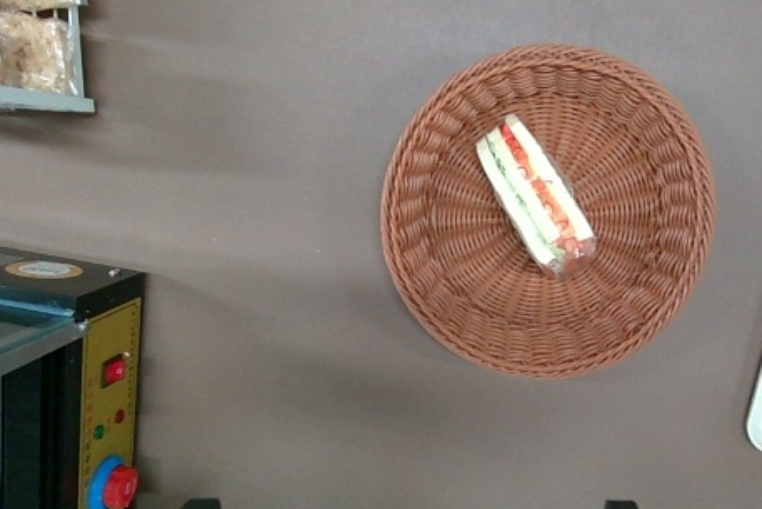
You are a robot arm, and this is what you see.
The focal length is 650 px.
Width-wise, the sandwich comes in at 0.051 meters.
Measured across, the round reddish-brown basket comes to 0.293 meters.
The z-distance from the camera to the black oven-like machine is 0.544 meters.
